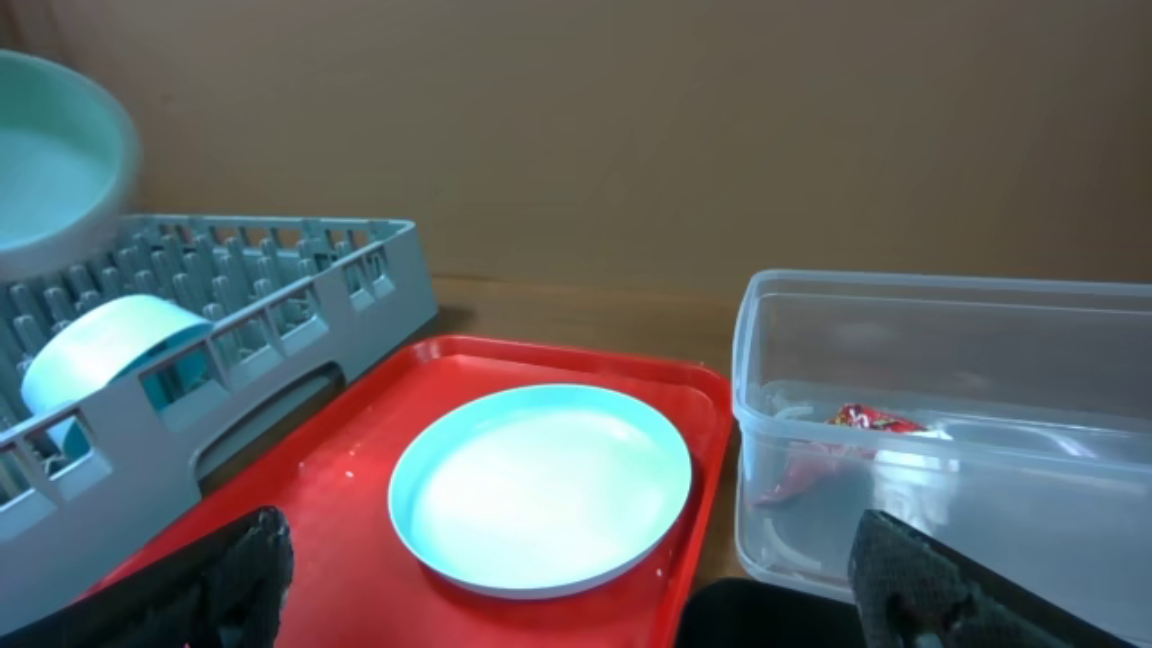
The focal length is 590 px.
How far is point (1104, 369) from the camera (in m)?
0.350
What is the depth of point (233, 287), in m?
0.659
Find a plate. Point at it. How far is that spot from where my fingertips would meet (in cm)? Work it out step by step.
Where the fingertips would meet: pixel (569, 536), depth ≈ 9.5 cm
Plate: pixel (542, 479), depth ≈ 37.6 cm
Forward = object depth - fingertip depth = 37.6 - 9.5 = 28.1 cm
Right of the fingertips ≈ -1.8 cm
Down from the fingertips ≈ 6.7 cm
Total distance = sqrt(forward^2 + right^2 + down^2) = sqrt(28.1^2 + (-1.8)^2 + 6.7^2) = 28.9 cm
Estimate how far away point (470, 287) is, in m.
0.703
